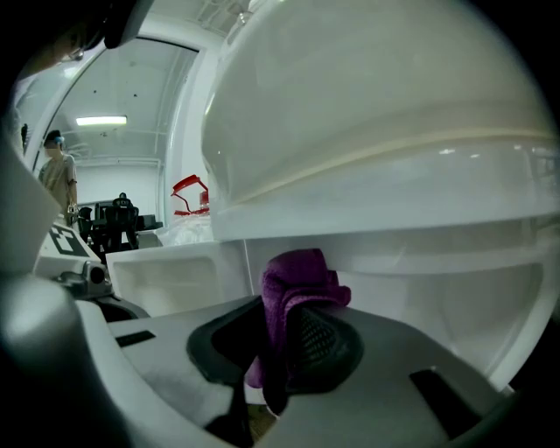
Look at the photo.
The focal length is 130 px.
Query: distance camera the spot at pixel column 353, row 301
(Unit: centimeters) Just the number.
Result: 21
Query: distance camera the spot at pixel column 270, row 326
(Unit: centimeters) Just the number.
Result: 9
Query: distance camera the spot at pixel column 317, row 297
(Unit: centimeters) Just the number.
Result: 8
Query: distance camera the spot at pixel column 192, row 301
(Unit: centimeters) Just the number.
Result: 16
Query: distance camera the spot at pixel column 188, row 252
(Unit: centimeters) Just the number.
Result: 14
